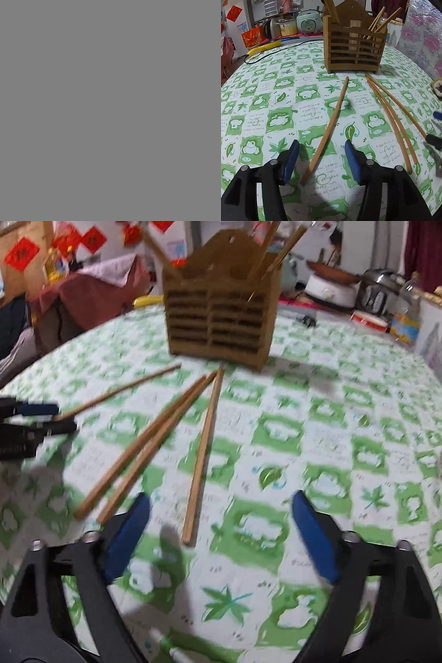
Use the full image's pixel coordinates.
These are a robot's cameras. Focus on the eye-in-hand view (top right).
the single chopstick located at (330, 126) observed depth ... 14.2 centimeters
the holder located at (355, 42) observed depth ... 19.4 centimeters
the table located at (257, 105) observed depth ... 15.7 centimeters
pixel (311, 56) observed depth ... 30.9 centimeters
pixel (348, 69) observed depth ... 25.5 centimeters
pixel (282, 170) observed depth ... 6.3 centimeters
